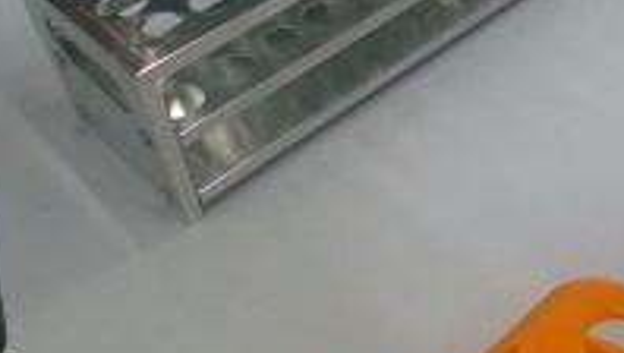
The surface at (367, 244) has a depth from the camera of 9.7 in.
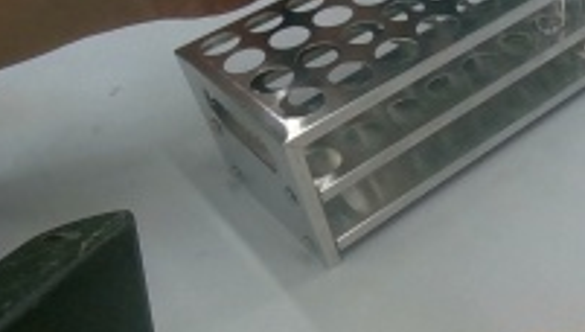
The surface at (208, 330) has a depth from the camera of 10.8 in.
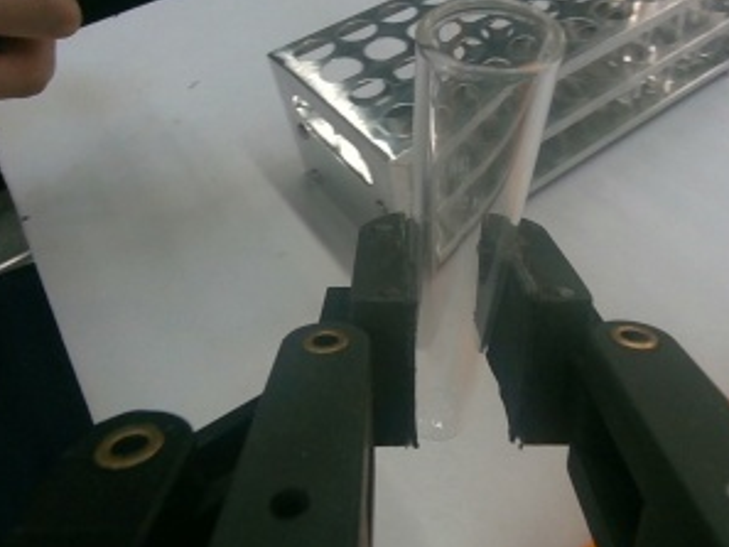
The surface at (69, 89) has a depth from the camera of 15.8 in.
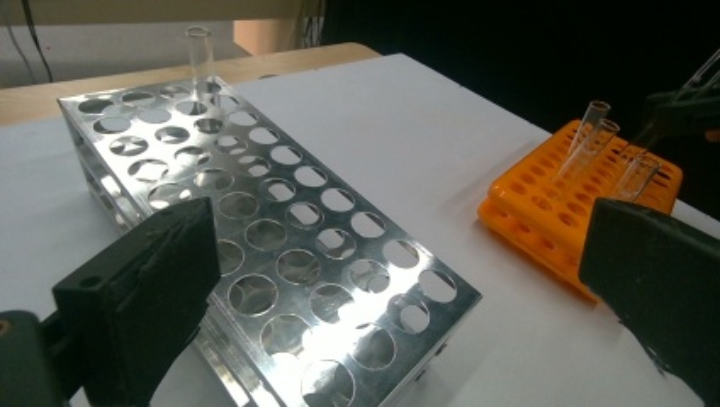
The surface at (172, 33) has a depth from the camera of 83.6 in.
